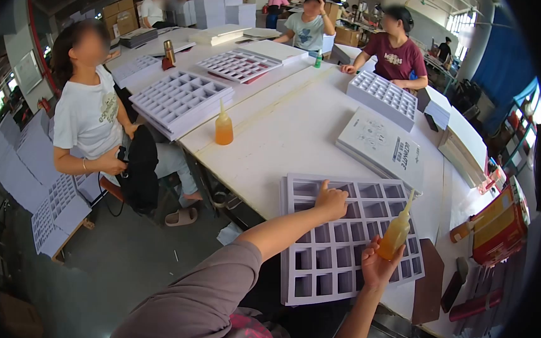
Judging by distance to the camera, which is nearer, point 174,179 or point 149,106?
point 149,106

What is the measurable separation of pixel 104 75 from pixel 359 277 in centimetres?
115.0

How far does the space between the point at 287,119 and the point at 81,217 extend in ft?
5.098

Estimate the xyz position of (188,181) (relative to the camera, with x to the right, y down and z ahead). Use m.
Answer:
(-0.456, 0.073, 1.012)

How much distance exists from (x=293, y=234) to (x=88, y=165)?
26.48 inches

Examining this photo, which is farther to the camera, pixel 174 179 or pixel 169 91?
pixel 174 179

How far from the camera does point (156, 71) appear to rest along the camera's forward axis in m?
1.014

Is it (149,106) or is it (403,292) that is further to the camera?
(149,106)

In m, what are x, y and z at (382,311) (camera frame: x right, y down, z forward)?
(0.392, 0.476, 0.435)

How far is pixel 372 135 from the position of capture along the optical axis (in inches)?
28.85

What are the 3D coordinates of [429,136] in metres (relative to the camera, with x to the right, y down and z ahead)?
(0.949, -0.186, 0.846)

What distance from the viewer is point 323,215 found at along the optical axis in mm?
444

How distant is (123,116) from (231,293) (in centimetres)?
90.1

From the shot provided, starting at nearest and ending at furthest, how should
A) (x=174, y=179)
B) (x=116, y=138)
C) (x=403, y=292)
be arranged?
(x=403, y=292) < (x=116, y=138) < (x=174, y=179)

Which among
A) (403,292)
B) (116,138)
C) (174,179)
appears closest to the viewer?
(403,292)

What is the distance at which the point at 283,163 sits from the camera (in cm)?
64.4

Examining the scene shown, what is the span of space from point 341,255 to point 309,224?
15.0cm

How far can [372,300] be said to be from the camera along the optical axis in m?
0.321

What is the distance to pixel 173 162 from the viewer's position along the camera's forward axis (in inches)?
33.87

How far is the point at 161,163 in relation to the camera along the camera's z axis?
84.5 cm

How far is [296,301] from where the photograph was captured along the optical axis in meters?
0.349

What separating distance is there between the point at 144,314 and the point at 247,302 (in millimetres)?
351

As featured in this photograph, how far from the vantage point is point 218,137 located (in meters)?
0.650
